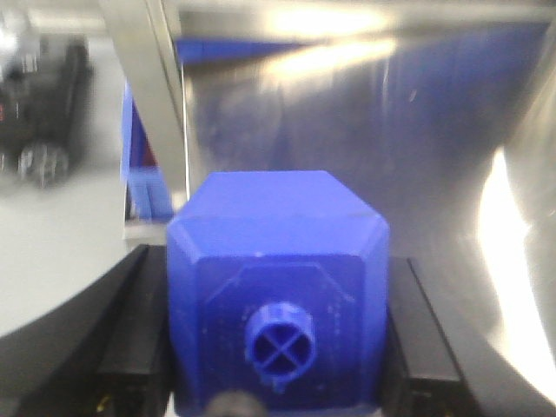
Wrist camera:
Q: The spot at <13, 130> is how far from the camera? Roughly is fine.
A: 136 cm
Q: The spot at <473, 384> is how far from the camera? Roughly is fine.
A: 7 cm
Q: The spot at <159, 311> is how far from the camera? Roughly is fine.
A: 8 cm
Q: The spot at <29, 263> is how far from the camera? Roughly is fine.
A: 125 cm
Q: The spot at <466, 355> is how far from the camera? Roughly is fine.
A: 7 cm
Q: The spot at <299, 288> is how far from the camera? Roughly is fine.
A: 8 cm
